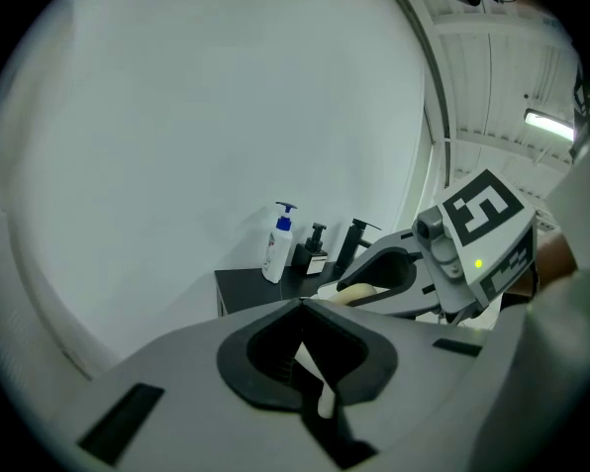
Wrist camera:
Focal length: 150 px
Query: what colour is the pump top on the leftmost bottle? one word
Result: Blue
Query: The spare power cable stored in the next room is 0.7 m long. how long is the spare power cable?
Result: The spare power cable is 0.7 m long.
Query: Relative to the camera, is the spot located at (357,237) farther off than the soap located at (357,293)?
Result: yes
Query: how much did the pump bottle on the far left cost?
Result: can't tell from the photo
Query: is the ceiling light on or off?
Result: The ceiling light is on.
